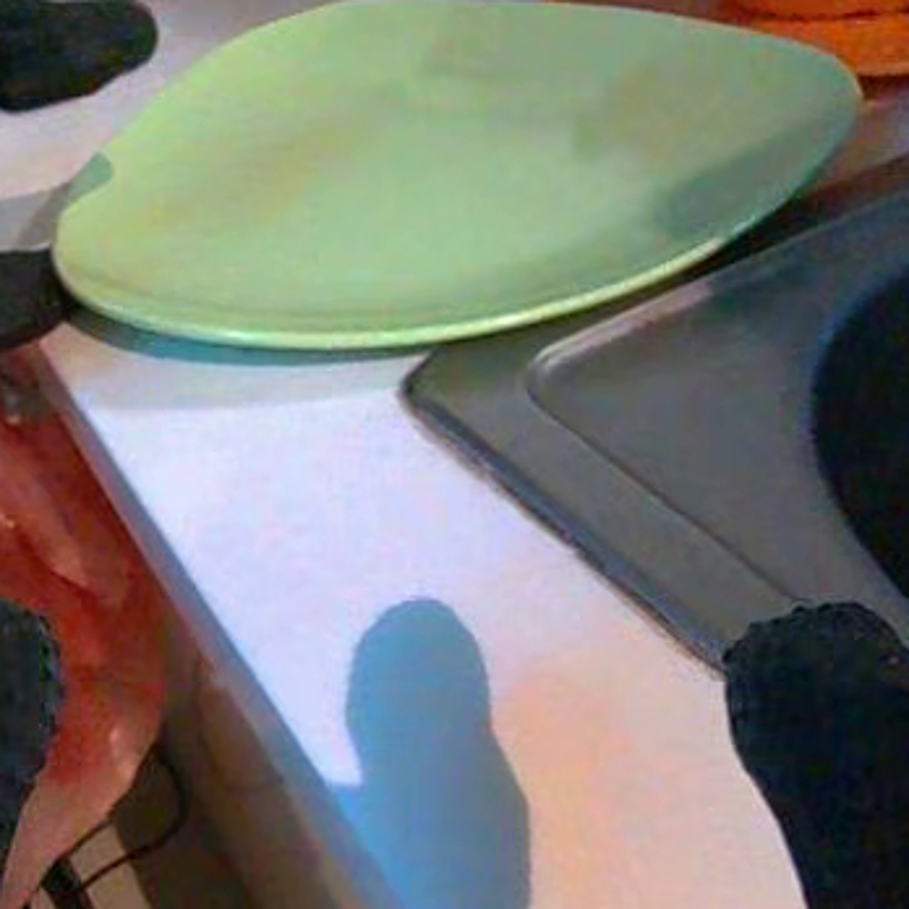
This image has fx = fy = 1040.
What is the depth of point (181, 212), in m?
0.322
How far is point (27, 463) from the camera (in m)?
0.435
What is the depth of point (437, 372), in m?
0.244
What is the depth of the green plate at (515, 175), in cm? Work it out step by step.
Physical size: about 22.3 cm
Edge pixels: (79, 175), (811, 175)
Apparent size = 811 - 79 = 732 px
Distance = focal length * physical size / apparent size = 1040 * 22.3 / 732 = 31.7 cm
